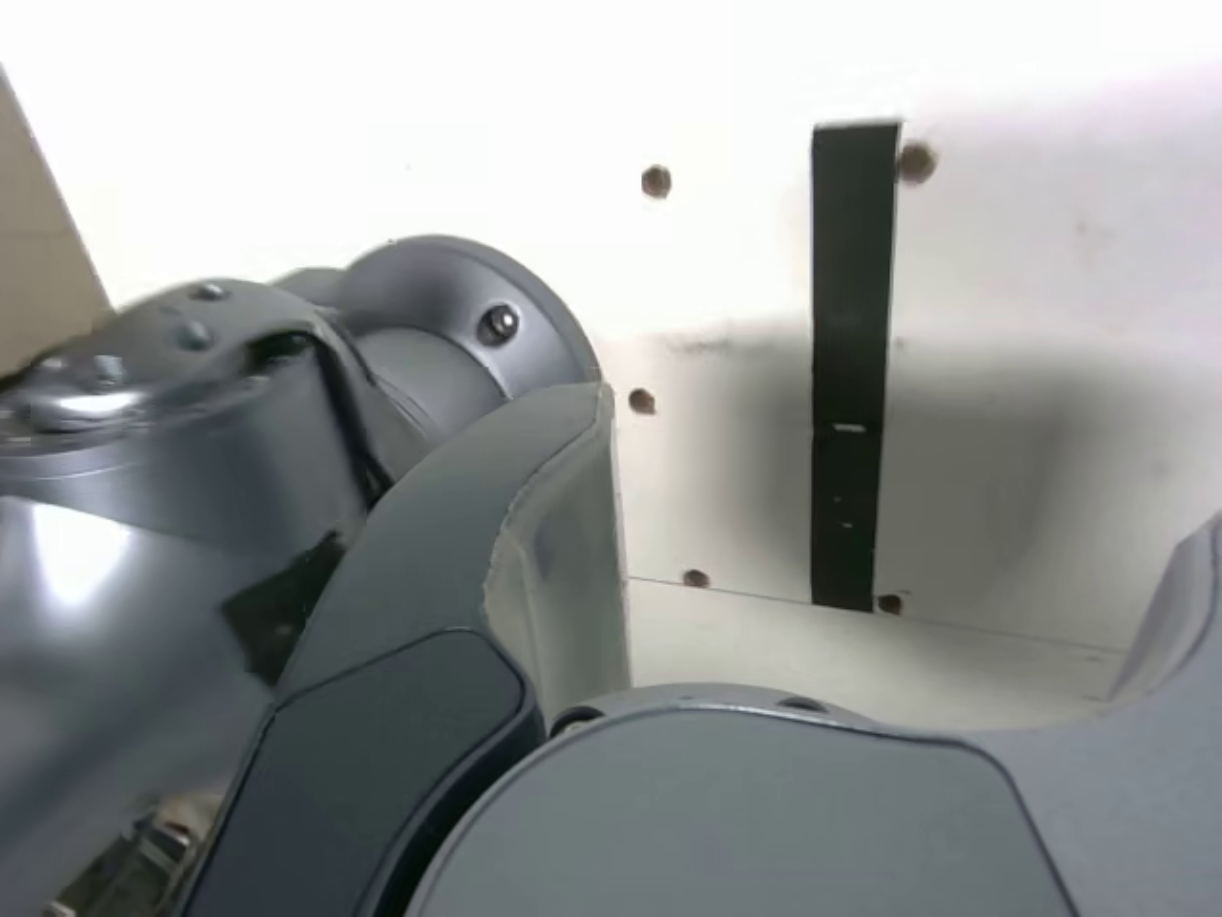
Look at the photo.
Give me the width of the narrow black strip seen at (854, 362), please.
around 20 mm
So how far away from us is the narrow black strip seen at (854, 362) in this picture?
around 204 mm
